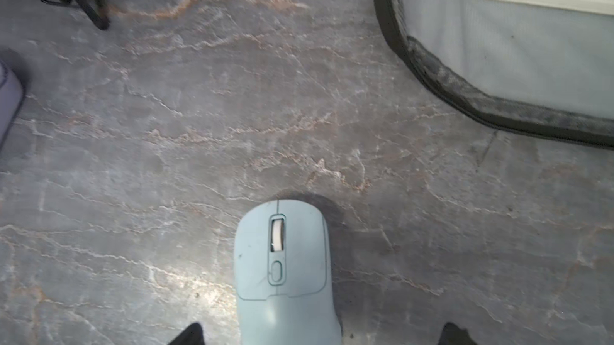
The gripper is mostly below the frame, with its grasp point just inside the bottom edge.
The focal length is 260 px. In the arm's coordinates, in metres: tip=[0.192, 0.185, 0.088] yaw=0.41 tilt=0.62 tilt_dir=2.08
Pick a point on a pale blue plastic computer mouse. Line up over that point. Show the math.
Pale blue plastic computer mouse: at (284, 299)
Where the gripper would land: (323, 309)
Error right in the image ≈ -0.021 m
Error up in the image ≈ 0.006 m
Image right, in the arm's axes = (cos(yaw), sin(yaw)) = (cos(0.41), sin(0.41)) = (0.917, 0.399)
Image up, in the arm's axes = (-sin(yaw), cos(yaw)) = (-0.399, 0.917)
Move = error right × image right + error up × image up = -0.021 × (0.917, 0.399) + 0.006 × (-0.399, 0.917) = (-0.022, -0.003) m
Target = tip + move = (0.192, 0.185) + (-0.022, -0.003) = (0.170, 0.182) m
Length of the move = √((-0.022)² + (-0.003)²) = 0.022 m
Lined up before the move (within 0.02 m)? 0.022 ≥ 0.02, so no
